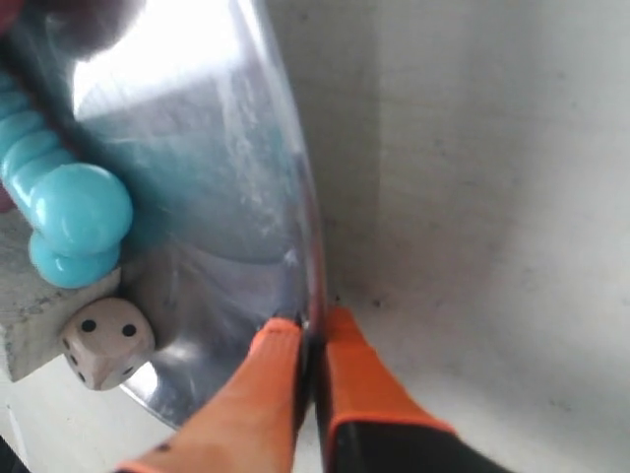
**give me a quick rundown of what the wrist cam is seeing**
The gripper is closed around or right up against the rim of a shiny metal dish or plate on a pale surface. To the left there's a glossy turquoise object with rounded, ridged sections, a greyish block and a small die with dark pips. The right side is mostly bare surface with a few marks.

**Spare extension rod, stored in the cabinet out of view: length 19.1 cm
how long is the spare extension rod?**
19.1 cm

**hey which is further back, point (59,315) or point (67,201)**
The more distant is point (59,315).

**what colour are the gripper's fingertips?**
They're orange, with some black parts.

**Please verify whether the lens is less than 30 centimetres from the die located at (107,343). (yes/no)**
Yes

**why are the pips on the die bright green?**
They aren't green, the pips on the die are dark, close to black.

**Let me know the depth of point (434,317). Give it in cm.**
The camera is 12.1 centimetres from point (434,317).

